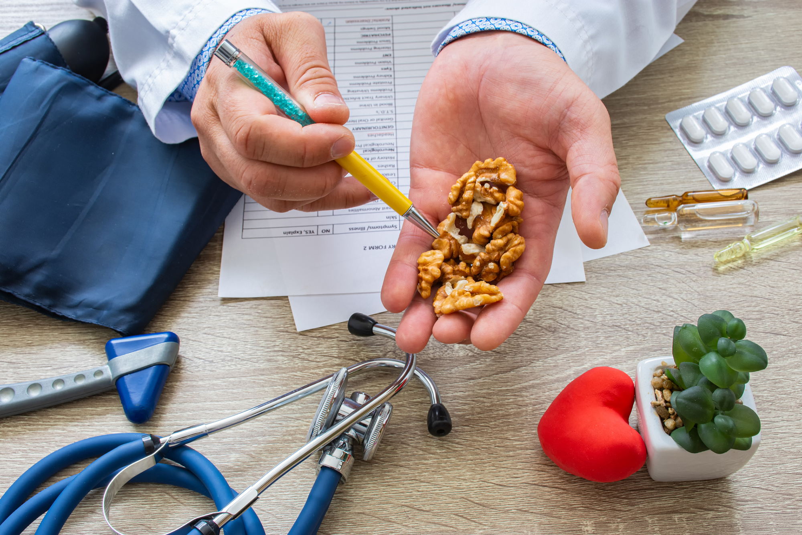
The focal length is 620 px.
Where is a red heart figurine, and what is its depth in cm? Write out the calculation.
Position in the image: (593, 427)
Opposite edges: (591, 369), (596, 480)
Apparent size = √((596 - 591)² + (480 - 369)²) = 111 px
True size ≈ 5.3 cm
Distance from the camera = focal length · true size / apparent size = 620 · 5.3 / 111 = 29.6 cm
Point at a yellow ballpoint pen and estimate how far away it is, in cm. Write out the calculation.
Position in the image: (305, 120)
Opposite edges: (219, 46), (438, 235)
Apparent size = √((438 - 219)² + (235 - 46)²) = 289 px
True size ≈ 14.8 cm
Distance from the camera = focal length · true size / apparent size = 620 · 14.8 / 289 = 31.8 cm
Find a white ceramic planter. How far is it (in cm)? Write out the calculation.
Position in the image: (669, 450)
Opposite edges: (635, 393), (726, 475)
Apparent size = √((726 - 635)² + (475 - 393)²) = 122 px
True size ≈ 5.7 cm
Distance from the camera = focal length · true size / apparent size = 620 · 5.7 / 122 = 29.0 cm
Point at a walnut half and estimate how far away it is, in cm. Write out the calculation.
Position in the image: (470, 296)
Opposite edges: (434, 311), (499, 290)
Apparent size = √((499 - 434)² + (311 - 290)²) = 68 px
True size ≈ 3.6 cm
Distance from the camera = focal length · true size / apparent size = 620 · 3.6 / 68 = 32.8 cm
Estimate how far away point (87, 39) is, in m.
0.413
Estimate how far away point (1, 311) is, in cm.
36.9
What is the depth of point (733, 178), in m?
0.393
